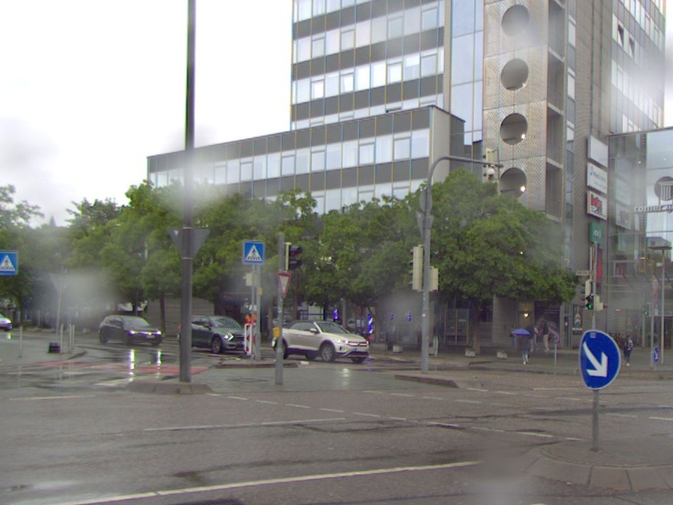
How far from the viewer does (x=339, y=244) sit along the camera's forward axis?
48.5 meters

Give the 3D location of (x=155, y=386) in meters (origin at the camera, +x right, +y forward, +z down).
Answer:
(-3.27, 13.30, 2.35)

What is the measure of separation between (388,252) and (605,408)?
30.3 meters

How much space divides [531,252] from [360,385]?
27667mm

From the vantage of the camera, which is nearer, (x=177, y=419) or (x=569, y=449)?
(x=569, y=449)

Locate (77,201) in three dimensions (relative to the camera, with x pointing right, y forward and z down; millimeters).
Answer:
(-27063, 79256, -5000)

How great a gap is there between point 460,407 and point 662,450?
203 inches

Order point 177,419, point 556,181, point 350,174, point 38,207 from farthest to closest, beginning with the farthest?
point 350,174 → point 556,181 → point 38,207 → point 177,419

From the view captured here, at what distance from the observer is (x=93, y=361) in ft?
65.7

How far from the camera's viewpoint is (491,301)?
51.6 meters

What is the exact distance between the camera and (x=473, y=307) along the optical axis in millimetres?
45166

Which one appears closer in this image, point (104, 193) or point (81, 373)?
point (81, 373)

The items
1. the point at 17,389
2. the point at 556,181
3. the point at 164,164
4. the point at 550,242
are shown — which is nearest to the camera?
the point at 17,389

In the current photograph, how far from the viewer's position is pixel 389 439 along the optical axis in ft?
28.1

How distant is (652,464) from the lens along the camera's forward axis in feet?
22.3

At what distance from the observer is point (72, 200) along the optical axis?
79.4m

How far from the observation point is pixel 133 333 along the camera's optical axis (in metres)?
36.6

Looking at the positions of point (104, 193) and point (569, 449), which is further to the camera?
point (104, 193)

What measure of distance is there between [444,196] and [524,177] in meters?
7.99

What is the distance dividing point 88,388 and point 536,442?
28.3ft

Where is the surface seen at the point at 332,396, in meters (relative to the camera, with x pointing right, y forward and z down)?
(-0.07, 12.86, 2.46)

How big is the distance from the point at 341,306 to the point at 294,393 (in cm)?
4442

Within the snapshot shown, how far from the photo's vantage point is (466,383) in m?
16.3
